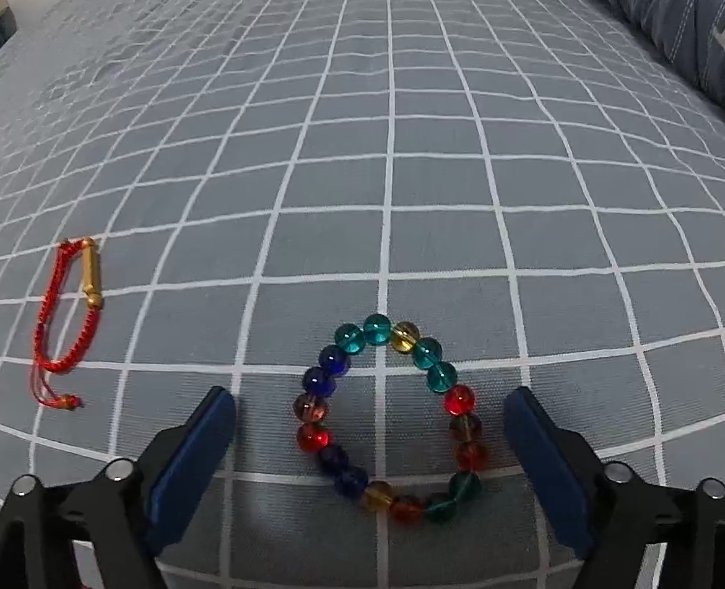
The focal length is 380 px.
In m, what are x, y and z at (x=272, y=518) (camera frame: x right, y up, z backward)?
(-0.028, -0.069, -0.101)

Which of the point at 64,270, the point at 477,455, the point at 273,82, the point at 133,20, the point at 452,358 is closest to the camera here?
the point at 477,455

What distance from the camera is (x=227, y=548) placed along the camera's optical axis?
0.314ft

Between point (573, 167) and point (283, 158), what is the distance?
0.497 feet

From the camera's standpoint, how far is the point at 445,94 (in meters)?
0.214

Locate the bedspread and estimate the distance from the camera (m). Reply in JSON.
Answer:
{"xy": [364, 106], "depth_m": 0.210}

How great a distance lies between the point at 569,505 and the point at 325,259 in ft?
0.388

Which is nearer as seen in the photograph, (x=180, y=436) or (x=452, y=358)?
(x=180, y=436)

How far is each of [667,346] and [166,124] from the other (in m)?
0.313

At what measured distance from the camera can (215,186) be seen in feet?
0.588

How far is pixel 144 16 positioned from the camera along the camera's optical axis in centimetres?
41.9

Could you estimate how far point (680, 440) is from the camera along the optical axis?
9.4 cm

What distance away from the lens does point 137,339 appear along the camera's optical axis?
0.134 m

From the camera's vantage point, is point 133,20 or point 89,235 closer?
point 89,235

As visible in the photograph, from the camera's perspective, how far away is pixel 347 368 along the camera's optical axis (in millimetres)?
124

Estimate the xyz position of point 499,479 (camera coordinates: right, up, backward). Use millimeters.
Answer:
(42, -57, -102)

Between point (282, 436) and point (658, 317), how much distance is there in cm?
14.9

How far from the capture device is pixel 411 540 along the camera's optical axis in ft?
0.313
